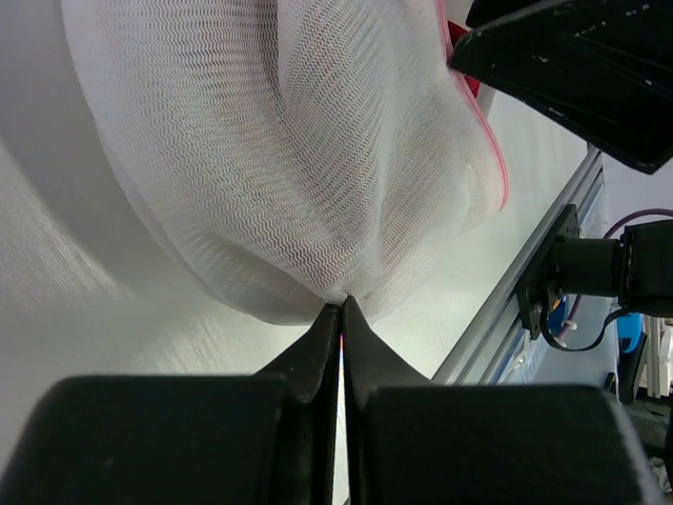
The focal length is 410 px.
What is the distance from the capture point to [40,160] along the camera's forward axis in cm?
12.0

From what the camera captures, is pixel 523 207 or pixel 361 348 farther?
pixel 523 207

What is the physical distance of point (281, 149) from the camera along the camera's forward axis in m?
0.111

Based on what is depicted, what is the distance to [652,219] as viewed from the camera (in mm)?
658

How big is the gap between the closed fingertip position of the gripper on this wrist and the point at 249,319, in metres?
0.047

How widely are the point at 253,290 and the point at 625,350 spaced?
0.976m

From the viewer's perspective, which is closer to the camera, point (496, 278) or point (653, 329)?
point (496, 278)

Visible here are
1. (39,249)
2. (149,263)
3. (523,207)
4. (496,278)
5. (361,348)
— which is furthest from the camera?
(523,207)

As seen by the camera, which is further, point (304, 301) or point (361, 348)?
point (304, 301)

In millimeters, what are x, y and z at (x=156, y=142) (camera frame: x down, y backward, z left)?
(-27, -101, 46)

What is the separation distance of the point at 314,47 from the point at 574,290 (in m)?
0.434

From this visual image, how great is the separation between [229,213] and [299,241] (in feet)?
0.066

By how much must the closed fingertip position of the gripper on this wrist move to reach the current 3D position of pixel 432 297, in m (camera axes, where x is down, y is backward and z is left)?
(0.011, -0.137, -0.064)

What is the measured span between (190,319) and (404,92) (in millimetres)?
111

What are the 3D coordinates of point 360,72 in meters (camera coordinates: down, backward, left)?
(-0.049, -0.111, -0.005)

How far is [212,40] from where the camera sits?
0.329 ft

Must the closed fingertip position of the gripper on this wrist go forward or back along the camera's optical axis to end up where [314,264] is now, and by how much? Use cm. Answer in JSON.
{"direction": "back", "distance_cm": 3.3}

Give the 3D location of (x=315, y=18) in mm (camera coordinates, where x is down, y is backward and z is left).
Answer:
(-61, -105, 7)

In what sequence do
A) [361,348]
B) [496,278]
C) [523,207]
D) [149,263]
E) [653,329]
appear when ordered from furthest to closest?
[653,329]
[523,207]
[496,278]
[149,263]
[361,348]

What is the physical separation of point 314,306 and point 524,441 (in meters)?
0.102

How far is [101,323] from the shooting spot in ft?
0.437

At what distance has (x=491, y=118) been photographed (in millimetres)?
348

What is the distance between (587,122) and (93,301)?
178 mm

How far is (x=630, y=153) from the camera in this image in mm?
140

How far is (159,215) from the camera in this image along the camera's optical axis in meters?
0.108

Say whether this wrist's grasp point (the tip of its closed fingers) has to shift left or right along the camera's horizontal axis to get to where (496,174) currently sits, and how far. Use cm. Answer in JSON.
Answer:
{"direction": "right", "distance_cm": 6.3}

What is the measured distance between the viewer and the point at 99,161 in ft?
0.429
